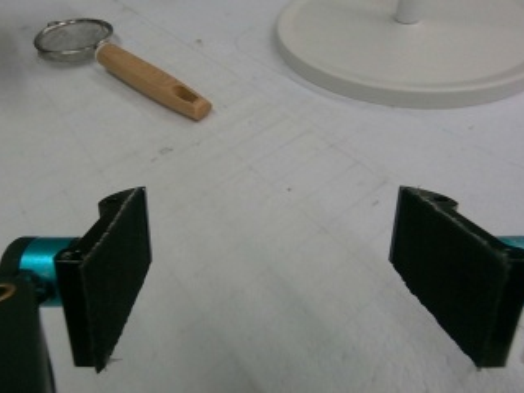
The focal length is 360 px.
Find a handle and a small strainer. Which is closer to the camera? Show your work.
Handle: pixel (146, 77), depth ~ 25.4 cm
Small strainer: pixel (74, 40), depth ~ 34.3 cm
Depths: 25.4 < 34.3
Closer: handle
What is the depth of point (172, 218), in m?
0.189
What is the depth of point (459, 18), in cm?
27.5
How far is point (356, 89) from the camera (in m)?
0.238
